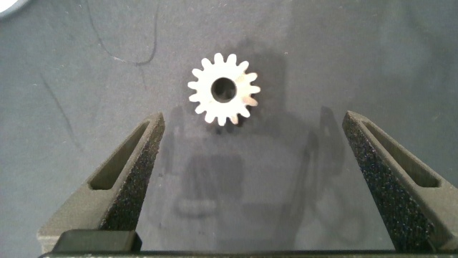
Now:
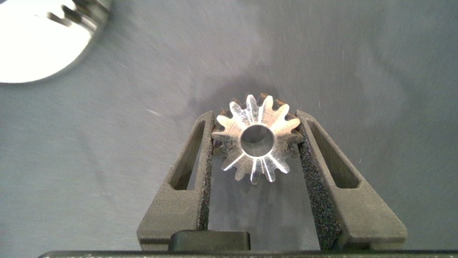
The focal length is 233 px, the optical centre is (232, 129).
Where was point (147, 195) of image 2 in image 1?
[116, 142]
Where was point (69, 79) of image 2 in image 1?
[23, 19]
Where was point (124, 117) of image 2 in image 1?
[87, 63]
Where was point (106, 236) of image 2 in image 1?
[80, 181]
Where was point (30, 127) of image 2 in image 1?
out of view
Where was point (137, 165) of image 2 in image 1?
[105, 113]
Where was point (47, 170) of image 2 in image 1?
[14, 115]
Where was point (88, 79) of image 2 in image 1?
[44, 19]
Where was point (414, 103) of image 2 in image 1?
[387, 55]
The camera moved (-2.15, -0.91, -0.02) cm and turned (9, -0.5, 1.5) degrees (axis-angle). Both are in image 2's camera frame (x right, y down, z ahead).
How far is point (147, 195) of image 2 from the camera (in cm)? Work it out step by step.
Same point in image 1: (116, 142)
Lens distortion: small
Without the rotation = (116, 142) rotated by (-9, 0.5, -1.5) degrees = (117, 182)
Parallax in x = 117 - 147 = -30 px
Pixels from centre = 117 - 232 = -115 px
Depth = (focal length * move right - pixels from centre * move ahead) / parallax = (233 * (-2.15) - (-115) * (-0.02)) / (-30) = (-500.95 - 2.3) / (-30) = -503.25 / (-30) = 16.8 cm
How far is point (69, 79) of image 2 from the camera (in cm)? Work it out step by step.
Same point in image 1: (23, 19)
Lens distortion: small
Without the rotation = (23, 19) rotated by (-9, 0.5, -1.5) degrees = (36, 67)
Parallax in x = 36 - 69 = -33 px
Pixels from centre = 36 - 232 = -196 px
Depth = (focal length * move right - pixels from centre * move ahead) / parallax = (233 * (-2.15) - (-196) * (-0.02)) / (-33) = (-500.95 - 3.92) / (-33) = -504.87 / (-33) = 15.3 cm
